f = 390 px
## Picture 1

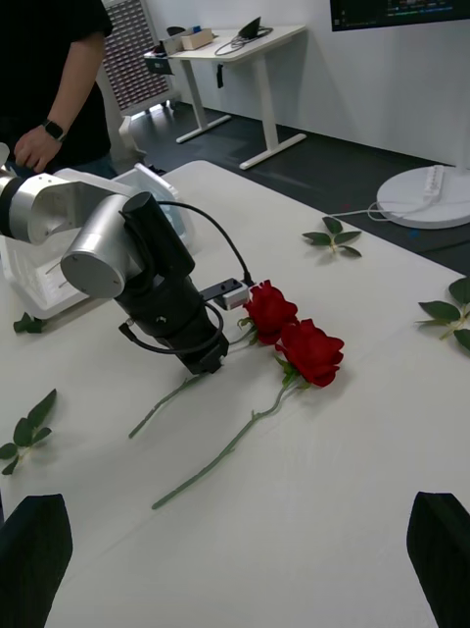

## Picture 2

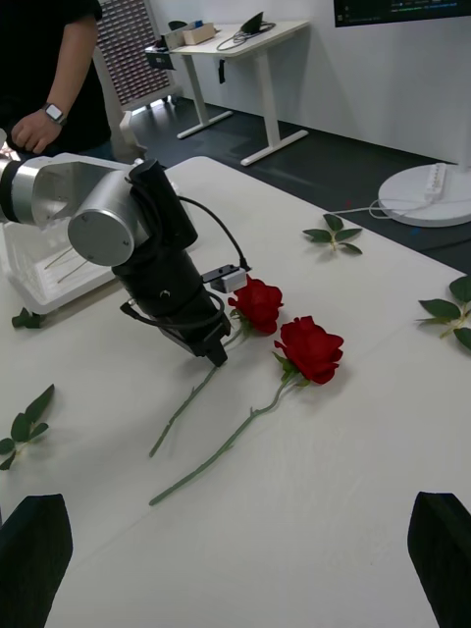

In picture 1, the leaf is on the left.
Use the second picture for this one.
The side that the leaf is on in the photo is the right.
